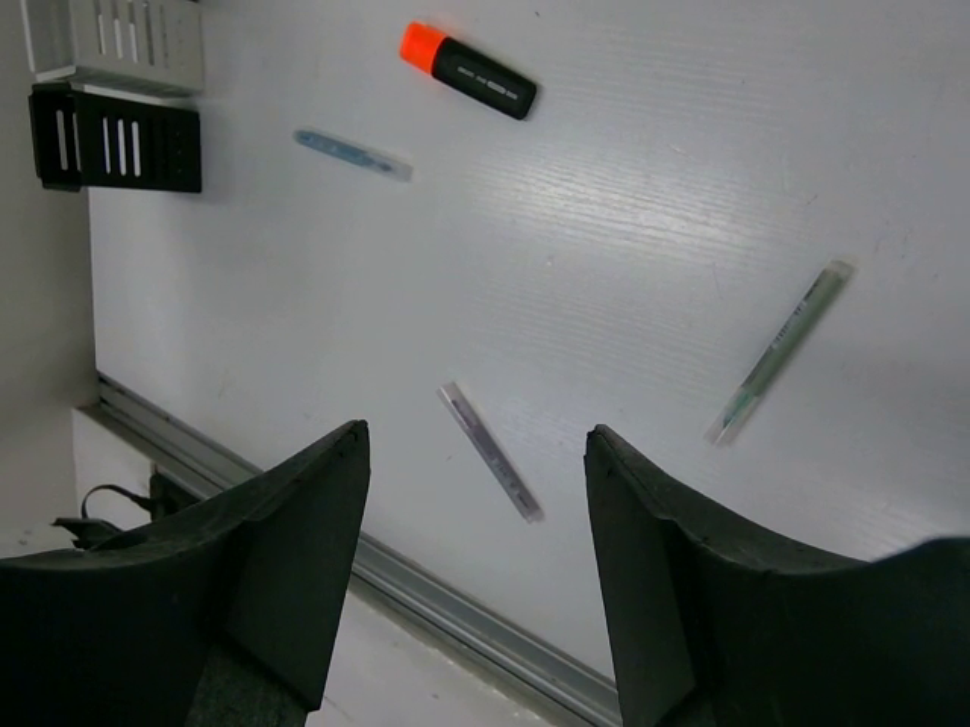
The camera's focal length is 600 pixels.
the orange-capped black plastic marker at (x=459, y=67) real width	2.5 centimetres
